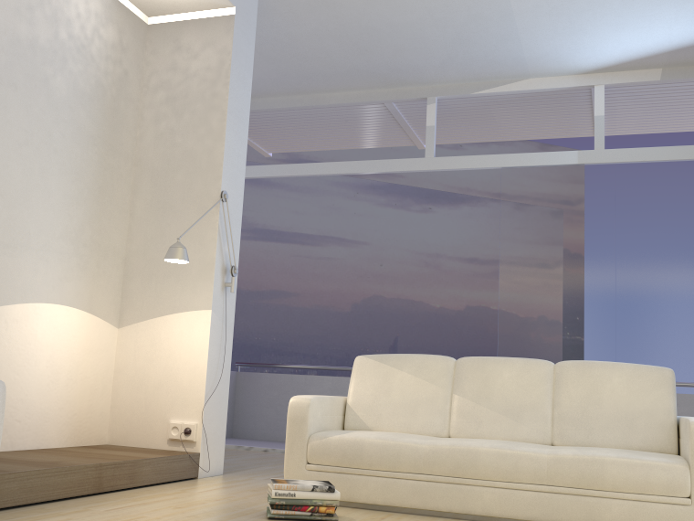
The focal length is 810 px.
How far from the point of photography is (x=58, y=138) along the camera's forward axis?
16.2 feet

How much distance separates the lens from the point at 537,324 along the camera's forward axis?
7.23 m

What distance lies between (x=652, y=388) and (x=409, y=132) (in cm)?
505

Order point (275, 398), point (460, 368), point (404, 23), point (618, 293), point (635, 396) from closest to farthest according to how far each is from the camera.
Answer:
point (635, 396), point (460, 368), point (404, 23), point (618, 293), point (275, 398)

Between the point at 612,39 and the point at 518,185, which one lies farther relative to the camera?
the point at 518,185

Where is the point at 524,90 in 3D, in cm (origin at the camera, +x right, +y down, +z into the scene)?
(166, -158, 762)

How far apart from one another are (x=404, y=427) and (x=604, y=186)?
354 cm

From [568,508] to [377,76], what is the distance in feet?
15.9

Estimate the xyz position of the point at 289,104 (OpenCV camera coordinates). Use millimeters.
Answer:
(-600, -1608, 8341)

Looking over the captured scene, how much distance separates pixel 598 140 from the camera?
24.0ft

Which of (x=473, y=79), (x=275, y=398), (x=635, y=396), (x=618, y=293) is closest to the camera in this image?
(x=635, y=396)

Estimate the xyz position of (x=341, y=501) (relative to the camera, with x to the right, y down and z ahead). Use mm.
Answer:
(-32, 1278, 4306)

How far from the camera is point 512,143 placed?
14.7 meters

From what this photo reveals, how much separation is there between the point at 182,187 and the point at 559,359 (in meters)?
3.63

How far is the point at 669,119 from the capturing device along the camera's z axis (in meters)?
8.25

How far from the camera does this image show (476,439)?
14.5ft

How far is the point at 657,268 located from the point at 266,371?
6482mm

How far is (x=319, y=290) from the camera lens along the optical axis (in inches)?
490

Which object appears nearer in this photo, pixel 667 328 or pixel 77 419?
pixel 77 419

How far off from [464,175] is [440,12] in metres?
7.94

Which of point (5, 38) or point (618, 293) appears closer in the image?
point (5, 38)

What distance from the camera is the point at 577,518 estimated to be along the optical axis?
12.8 ft

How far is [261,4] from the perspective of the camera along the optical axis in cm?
637
